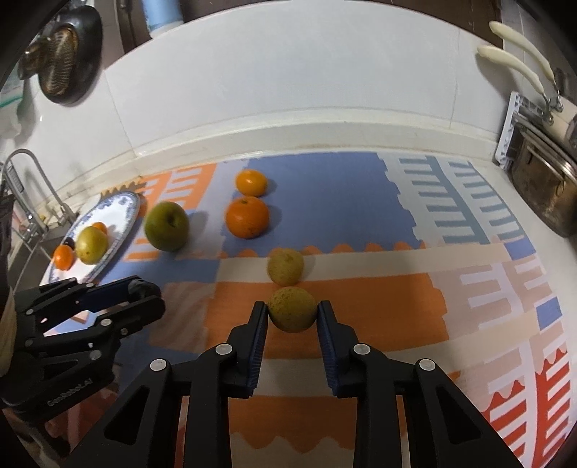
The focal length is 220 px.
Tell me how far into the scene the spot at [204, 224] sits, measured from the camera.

9.0 in.

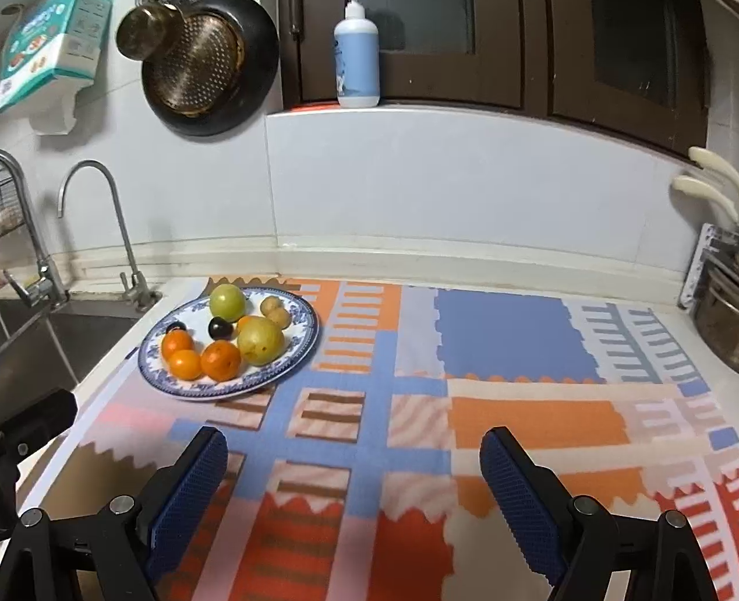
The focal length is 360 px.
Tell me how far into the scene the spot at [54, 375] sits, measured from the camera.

13.7 in.

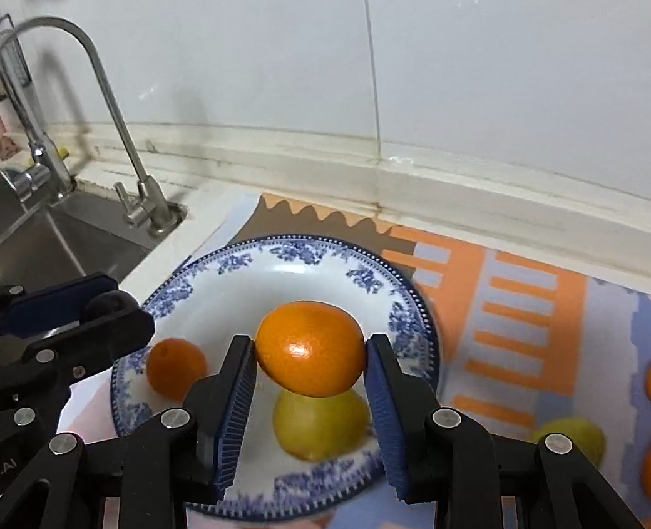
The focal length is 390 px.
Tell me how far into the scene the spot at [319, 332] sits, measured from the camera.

4.5 in.

